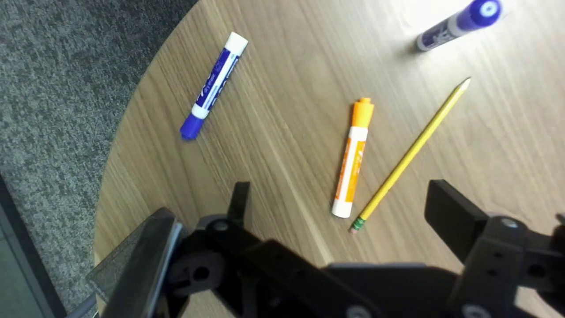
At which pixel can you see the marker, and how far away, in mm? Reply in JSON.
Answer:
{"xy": [352, 159], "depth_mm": 320}

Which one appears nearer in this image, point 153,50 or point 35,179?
point 153,50

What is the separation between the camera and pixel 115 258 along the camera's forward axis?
15.54 inches

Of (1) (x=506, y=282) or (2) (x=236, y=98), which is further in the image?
(2) (x=236, y=98)

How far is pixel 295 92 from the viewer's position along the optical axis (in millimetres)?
330

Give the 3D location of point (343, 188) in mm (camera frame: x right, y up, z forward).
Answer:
(61, -29, 328)

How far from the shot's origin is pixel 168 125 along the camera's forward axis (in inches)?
14.24

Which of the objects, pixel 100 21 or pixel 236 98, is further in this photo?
pixel 100 21

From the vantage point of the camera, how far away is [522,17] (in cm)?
28.7

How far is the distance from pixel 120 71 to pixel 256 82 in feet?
3.242

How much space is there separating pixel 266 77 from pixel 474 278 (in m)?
0.284

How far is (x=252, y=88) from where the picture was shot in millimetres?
337

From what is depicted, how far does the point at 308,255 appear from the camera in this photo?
1.182ft

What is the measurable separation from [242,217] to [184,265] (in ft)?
0.088

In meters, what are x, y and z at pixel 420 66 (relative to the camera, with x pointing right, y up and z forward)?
(0.130, 0.089, 0.307)

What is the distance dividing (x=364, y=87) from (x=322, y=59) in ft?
0.164

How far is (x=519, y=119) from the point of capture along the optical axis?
0.302m

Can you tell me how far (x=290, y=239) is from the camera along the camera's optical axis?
36.0 cm
